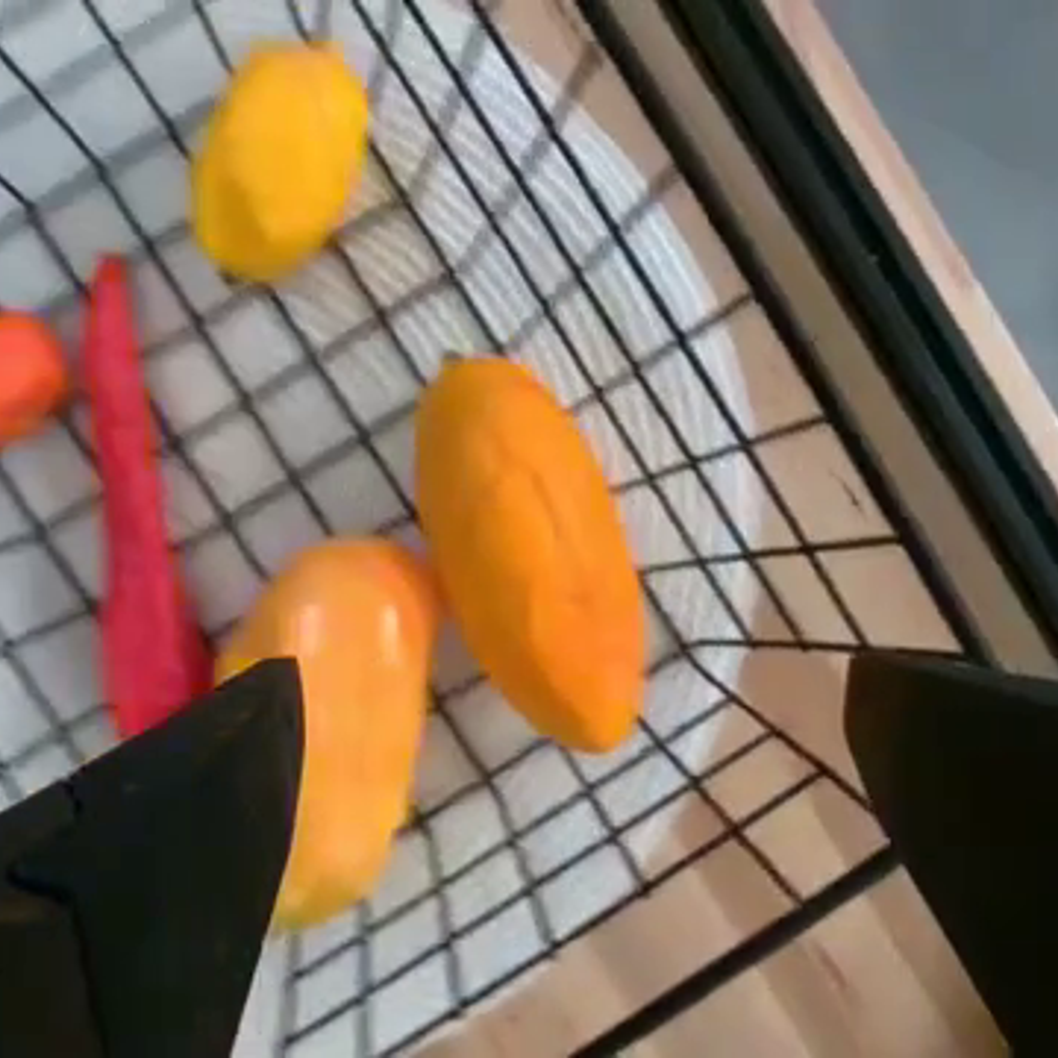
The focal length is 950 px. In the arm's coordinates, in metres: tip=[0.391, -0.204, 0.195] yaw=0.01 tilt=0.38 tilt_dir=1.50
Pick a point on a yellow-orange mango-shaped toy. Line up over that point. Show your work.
Yellow-orange mango-shaped toy: pixel (521, 524)
Going straight down, the gripper lands at: (507, 615)
Error right in the image ≈ 0.003 m
Error up in the image ≈ 0.024 m
Image right, in the arm's axes = (cos(yaw), sin(yaw)) = (cos(0.01), sin(0.01)) = (1.000, 0.010)
Image up, in the arm's axes = (-sin(yaw), cos(yaw)) = (-0.010, 1.000)
Move = error right × image right + error up × image up = 0.003 × (1.000, 0.010) + 0.024 × (-0.010, 1.000) = (0.003, 0.024) m
Goal = tip + move = (0.391, -0.204) + (0.003, 0.024) = (0.394, -0.180) m
Distance to move = √(0.003² + 0.024²) = 0.024 m
Already lined up (within 0.02 m)? 0.024 ≥ 0.02, so no
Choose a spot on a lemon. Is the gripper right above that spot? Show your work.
Lemon: pixel (286, 136)
Going straight down, the gripper lands at: (507, 615)
Error right in the image ≈ -0.062 m
Error up in the image ≈ 0.130 m
Image right, in the arm's axes = (cos(yaw), sin(yaw)) = (cos(0.01), sin(0.01)) = (1.000, 0.010)
Image up, in the arm's axes = (-sin(yaw), cos(yaw)) = (-0.010, 1.000)
Move = error right × image right + error up × image up = -0.062 × (1.000, 0.010) + 0.130 × (-0.010, 1.000) = (-0.063, 0.129) m
Goal = tip + move = (0.391, -0.204) + (-0.063, 0.129) = (0.328, -0.075) m
Distance to move = √((-0.063)² + 0.129²) = 0.144 m
Lined up (within 0.02 m)? 0.144 ≥ 0.02, so no
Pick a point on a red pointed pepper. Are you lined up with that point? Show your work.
Red pointed pepper: pixel (157, 659)
Going straight down, the gripper lands at: (507, 615)
Error right in the image ≈ -0.102 m
Error up in the image ≈ -0.016 m
Image right, in the arm's axes = (cos(yaw), sin(yaw)) = (cos(0.01), sin(0.01)) = (1.000, 0.010)
Image up, in the arm's axes = (-sin(yaw), cos(yaw)) = (-0.010, 1.000)
Move = error right × image right + error up × image up = -0.102 × (1.000, 0.010) + (-0.016) × (-0.010, 1.000) = (-0.102, -0.017) m
Goal = tip + move = (0.391, -0.204) + (-0.102, -0.017) = (0.289, -0.221) m
Distance to move = √((-0.102)² + (-0.017)²) = 0.103 m
Lined up (within 0.02 m)? 0.103 ≥ 0.02, so no
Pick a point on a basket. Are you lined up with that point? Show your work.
Basket: pixel (509, 254)
Going straight down, the gripper lands at: (507, 615)
Error right in the image ≈ 0.003 m
Error up in the image ≈ 0.114 m
Image right, in the arm's axes = (cos(yaw), sin(yaw)) = (cos(0.01), sin(0.01)) = (1.000, 0.010)
Image up, in the arm's axes = (-sin(yaw), cos(yaw)) = (-0.010, 1.000)
Move = error right × image right + error up × image up = 0.003 × (1.000, 0.010) + 0.114 × (-0.010, 1.000) = (0.002, 0.114) m
Goal = tip + move = (0.391, -0.204) + (0.002, 0.114) = (0.393, -0.090) m
Distance to move = √(0.002² + 0.114²) = 0.114 m
Lined up (within 0.02 m)? 0.114 ≥ 0.02, so no
